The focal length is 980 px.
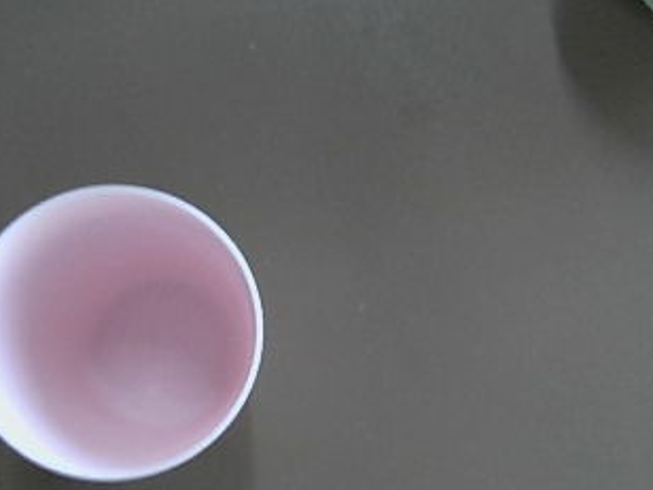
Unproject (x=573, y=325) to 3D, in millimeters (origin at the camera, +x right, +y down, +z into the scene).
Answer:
(84, 27, 332)

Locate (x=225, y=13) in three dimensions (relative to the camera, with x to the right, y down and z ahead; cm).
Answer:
(-3.5, -8.0, 34.9)

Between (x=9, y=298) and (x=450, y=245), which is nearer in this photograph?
(x=9, y=298)

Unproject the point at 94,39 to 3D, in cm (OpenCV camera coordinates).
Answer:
(-8.0, -7.1, 34.7)

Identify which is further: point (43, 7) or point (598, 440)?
point (43, 7)

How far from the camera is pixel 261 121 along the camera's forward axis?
0.343 meters

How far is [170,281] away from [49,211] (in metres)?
0.077

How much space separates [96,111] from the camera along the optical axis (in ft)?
1.124

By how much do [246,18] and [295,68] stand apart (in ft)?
0.081

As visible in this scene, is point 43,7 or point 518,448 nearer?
point 518,448

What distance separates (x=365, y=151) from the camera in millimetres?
341

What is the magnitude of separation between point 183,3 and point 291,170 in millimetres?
70

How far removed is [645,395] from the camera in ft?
1.078

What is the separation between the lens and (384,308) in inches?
13.09

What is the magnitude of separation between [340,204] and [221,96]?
5.6 centimetres

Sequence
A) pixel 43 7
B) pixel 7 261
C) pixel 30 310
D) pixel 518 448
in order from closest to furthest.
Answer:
pixel 7 261
pixel 30 310
pixel 518 448
pixel 43 7

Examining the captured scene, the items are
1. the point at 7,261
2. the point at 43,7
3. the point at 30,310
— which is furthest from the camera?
the point at 43,7

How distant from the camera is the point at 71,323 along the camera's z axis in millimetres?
312

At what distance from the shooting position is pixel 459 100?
1.131 ft

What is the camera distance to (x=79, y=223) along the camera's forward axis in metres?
0.267

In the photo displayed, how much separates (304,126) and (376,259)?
0.052 m

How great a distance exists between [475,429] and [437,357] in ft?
0.090

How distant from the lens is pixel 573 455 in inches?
12.80
